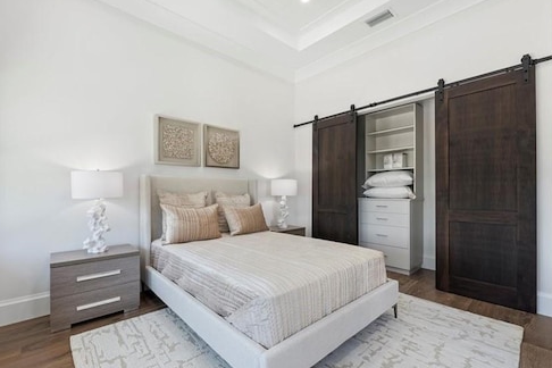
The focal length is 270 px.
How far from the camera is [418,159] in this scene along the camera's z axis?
391 cm

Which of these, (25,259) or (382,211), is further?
(382,211)

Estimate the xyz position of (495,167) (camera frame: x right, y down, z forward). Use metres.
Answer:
(2.09, -0.15, 2.82)

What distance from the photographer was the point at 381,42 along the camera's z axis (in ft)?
12.3

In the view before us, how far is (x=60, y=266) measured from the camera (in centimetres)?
197

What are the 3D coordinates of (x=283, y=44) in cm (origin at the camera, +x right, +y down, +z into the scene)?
(7, -193, 387)

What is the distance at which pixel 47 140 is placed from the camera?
2.30m

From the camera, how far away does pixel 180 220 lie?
262 cm

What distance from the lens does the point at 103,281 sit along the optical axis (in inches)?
86.0

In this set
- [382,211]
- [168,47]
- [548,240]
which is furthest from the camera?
[382,211]

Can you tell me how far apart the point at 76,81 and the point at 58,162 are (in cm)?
81

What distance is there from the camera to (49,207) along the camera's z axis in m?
2.28

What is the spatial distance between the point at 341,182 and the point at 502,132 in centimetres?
186

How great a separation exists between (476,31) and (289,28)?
83.2 inches

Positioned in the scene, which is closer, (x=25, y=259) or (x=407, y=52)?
(x=25, y=259)

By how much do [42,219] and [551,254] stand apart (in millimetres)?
4520

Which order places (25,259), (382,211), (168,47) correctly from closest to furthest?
(25,259) < (168,47) < (382,211)

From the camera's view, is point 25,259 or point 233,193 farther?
point 233,193

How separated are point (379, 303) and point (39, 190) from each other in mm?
3046

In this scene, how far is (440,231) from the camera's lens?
3154 mm

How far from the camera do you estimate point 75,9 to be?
2.52m

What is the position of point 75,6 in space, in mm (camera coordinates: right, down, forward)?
(-1953, -1718, 2526)

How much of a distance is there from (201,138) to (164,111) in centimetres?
56
